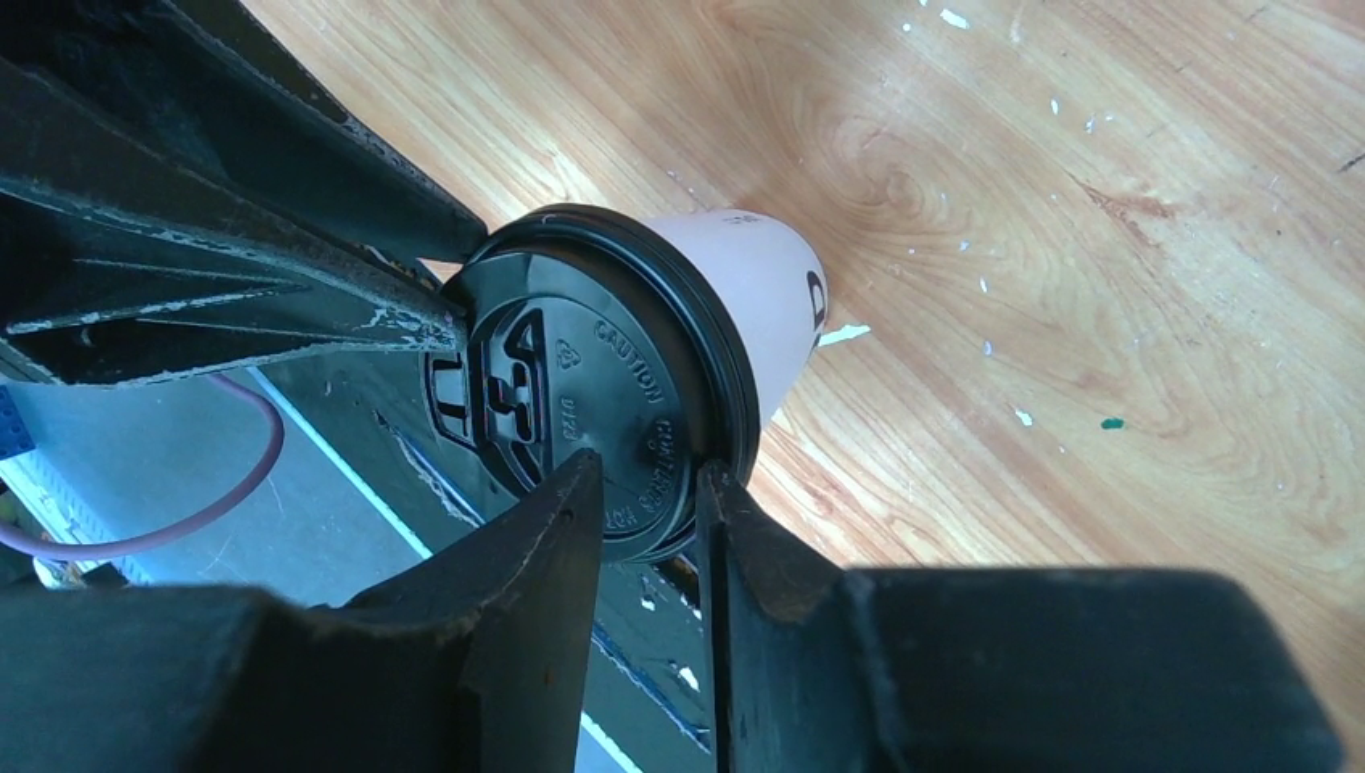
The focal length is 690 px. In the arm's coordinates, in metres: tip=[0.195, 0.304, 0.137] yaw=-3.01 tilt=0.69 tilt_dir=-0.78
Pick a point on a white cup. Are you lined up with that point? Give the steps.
White cup: at (746, 250)
Going straight down, the gripper lands at: (648, 466)
Error right in the image ≈ -0.002 m
Error up in the image ≈ 0.038 m
Image right, in the arm's axes = (cos(yaw), sin(yaw)) = (cos(-3.01), sin(-3.01)) = (-0.991, -0.131)
Image up, in the arm's axes = (-sin(yaw), cos(yaw)) = (0.131, -0.991)
Move = error right × image right + error up × image up = -0.002 × (-0.991, -0.131) + 0.038 × (0.131, -0.991) = (0.007, -0.037) m
New position = tip + move = (0.195, 0.304) + (0.007, -0.037) = (0.202, 0.267) m
Length of the move = √(0.007² + (-0.037)²) = 0.038 m
Lined up (within 0.02 m)? 0.038 ≥ 0.02, so no
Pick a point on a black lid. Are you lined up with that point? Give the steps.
Black lid: at (599, 366)
Going straight down, the gripper lands at: (648, 466)
Error right in the image ≈ -0.011 m
Error up in the image ≈ 0.021 m
Image right, in the arm's axes = (cos(yaw), sin(yaw)) = (cos(-3.01), sin(-3.01)) = (-0.991, -0.131)
Image up, in the arm's axes = (-sin(yaw), cos(yaw)) = (0.131, -0.991)
Move = error right × image right + error up × image up = -0.011 × (-0.991, -0.131) + 0.021 × (0.131, -0.991) = (0.014, -0.019) m
New position = tip + move = (0.195, 0.304) + (0.014, -0.019) = (0.209, 0.285) m
Length of the move = √(0.014² + (-0.019)²) = 0.024 m
Lined up (within 0.02 m)? 0.024 ≥ 0.02, so no
